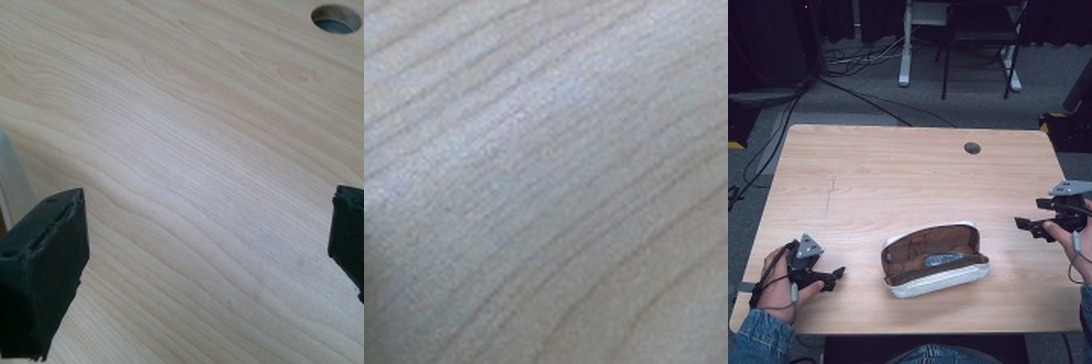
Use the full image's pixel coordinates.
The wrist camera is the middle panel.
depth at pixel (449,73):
11.5cm
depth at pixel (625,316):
9.9cm
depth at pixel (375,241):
10.4cm
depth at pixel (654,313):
10.0cm
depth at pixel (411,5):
12.1cm
